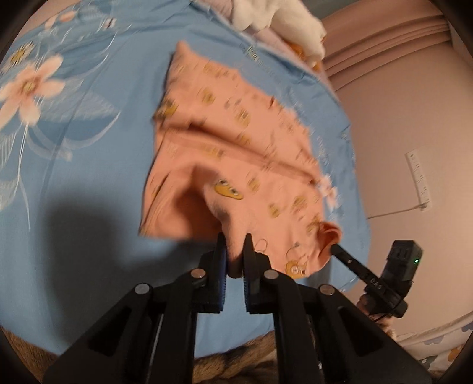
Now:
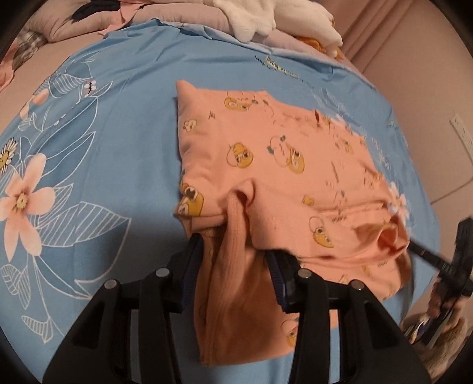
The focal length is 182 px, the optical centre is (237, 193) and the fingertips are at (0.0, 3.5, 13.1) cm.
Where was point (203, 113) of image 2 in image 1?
[191, 65]
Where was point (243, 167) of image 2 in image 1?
[205, 103]
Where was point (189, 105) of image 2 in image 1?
[183, 57]
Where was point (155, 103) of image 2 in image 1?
[157, 51]
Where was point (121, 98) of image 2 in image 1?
[133, 39]
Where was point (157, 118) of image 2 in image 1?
[155, 60]
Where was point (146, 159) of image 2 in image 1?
[141, 81]
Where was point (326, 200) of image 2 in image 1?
[258, 147]
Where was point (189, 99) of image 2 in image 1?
[184, 53]
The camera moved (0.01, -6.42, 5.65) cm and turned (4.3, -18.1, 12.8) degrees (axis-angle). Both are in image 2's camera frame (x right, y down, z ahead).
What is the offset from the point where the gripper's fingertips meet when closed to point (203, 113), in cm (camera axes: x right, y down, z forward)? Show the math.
Same point in image 1: (191, 65)
Lens distortion: too large to triangulate
Depth ≈ 13.9 cm
Right of the camera ≈ -2.8 cm
Down from the camera ≈ -6.6 cm
From the fingertips = (right, down, depth) − fingertips = (-2.8, -6.6, 13.9) − (0.0, 3.5, 13.1) = (-2.8, -10.1, 0.8) cm
Would the fingertips close on that exact spot? no
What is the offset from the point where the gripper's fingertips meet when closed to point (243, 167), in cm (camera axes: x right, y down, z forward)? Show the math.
Same point in image 1: (205, 103)
Lens distortion: too large to triangulate
Depth ≈ 14.0 cm
Right of the camera = (x − centre x) × depth / focal length = (243 − 237) × 14.0 / 182 = 0.5 cm
Down from the camera = (y − centre y) × depth / focal length = (167 − 193) × 14.0 / 182 = -2.0 cm
From the fingertips = (right, down, depth) − fingertips = (0.5, -2.0, 14.0) − (0.0, 3.5, 13.1) = (0.5, -5.5, 0.9) cm
Would the fingertips close on that exact spot? no
